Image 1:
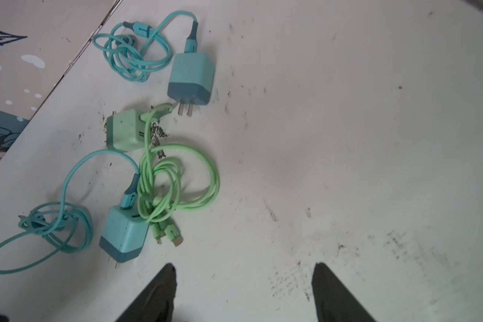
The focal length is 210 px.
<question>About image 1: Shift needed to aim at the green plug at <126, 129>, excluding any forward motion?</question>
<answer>left by 13.5 cm, up by 0.6 cm</answer>
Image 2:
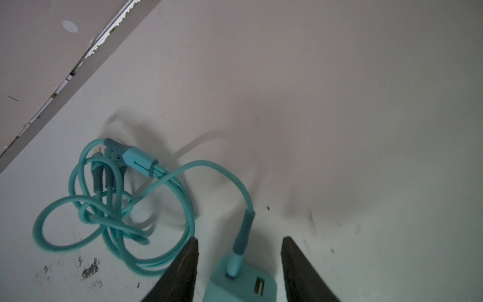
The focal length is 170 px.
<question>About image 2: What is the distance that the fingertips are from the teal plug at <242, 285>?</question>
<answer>around 2.5 cm</answer>
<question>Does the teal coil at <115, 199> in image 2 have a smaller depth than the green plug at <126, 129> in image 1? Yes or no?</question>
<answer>yes</answer>
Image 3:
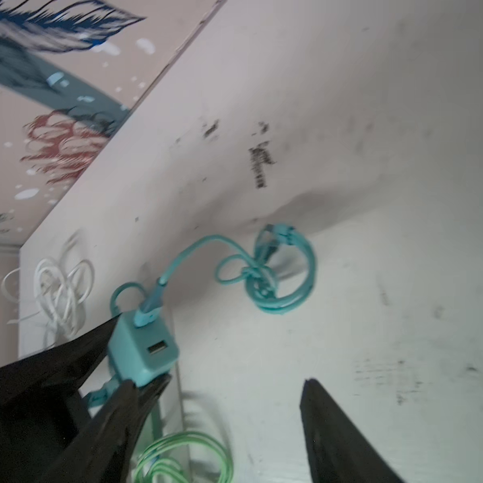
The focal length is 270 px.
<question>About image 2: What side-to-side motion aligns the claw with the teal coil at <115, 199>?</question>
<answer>left by 8.6 cm</answer>
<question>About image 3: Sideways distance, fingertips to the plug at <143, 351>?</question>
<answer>left by 4.3 cm</answer>
